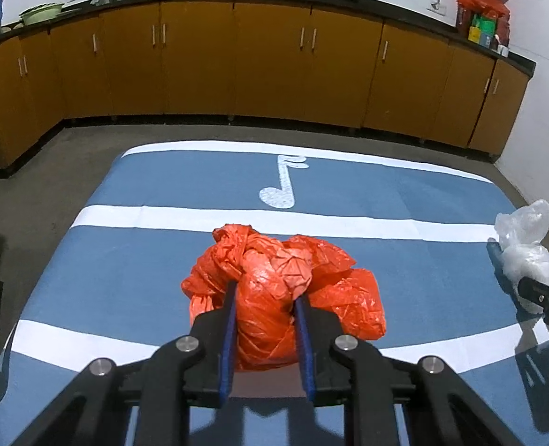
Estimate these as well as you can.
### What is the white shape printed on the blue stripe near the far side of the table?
A musical note

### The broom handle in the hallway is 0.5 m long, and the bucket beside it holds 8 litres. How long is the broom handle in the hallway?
The broom handle in the hallway is 0.5 m long.

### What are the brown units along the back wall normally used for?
They are normally used for storing things.

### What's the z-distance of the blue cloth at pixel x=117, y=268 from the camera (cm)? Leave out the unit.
20

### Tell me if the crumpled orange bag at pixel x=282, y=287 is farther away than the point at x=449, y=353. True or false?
false

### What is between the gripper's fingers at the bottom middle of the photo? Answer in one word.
Bag

